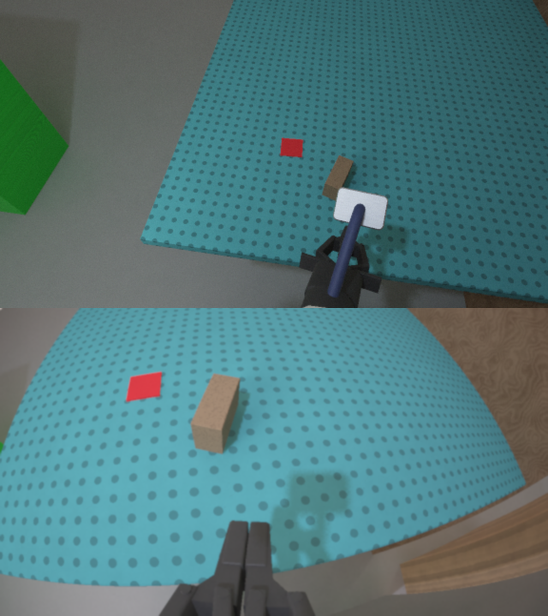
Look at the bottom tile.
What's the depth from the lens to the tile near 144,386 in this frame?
31.9 centimetres.
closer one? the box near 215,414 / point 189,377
The box near 215,414.
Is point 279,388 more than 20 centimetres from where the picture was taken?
Yep.
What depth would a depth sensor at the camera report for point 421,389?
43.6 centimetres.
